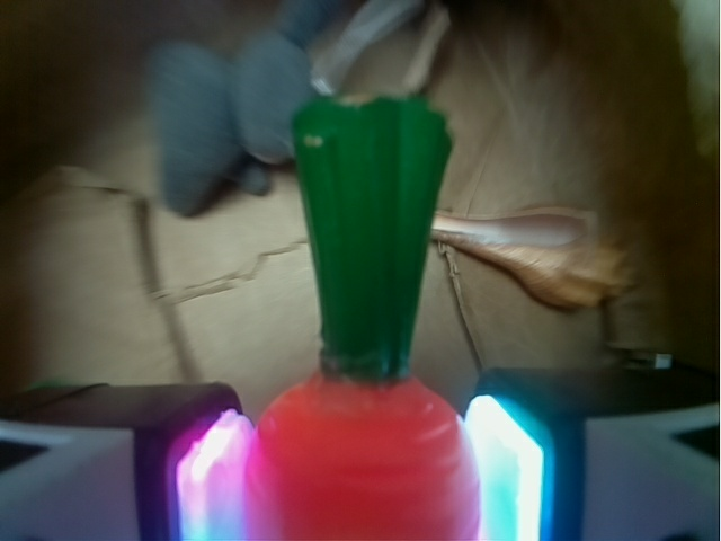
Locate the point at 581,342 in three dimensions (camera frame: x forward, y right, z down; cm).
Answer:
(13.8, 9.2, 2.5)

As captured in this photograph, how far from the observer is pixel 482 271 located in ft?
0.457

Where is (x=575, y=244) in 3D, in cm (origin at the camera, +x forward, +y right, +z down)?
(12.1, 7.8, -1.1)

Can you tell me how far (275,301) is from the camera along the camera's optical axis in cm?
14.1

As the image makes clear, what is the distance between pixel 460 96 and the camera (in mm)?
139

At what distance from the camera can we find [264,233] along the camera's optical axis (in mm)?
142

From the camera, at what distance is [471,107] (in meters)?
0.140

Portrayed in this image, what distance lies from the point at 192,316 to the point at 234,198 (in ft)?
0.156

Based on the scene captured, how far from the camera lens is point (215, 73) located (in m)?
0.137

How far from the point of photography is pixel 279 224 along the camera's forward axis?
0.142m

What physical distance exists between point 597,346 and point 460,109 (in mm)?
105

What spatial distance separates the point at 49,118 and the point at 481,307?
0.588ft

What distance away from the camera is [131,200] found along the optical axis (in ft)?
0.453

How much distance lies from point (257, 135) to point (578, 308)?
136 millimetres

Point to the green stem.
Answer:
(370, 237)
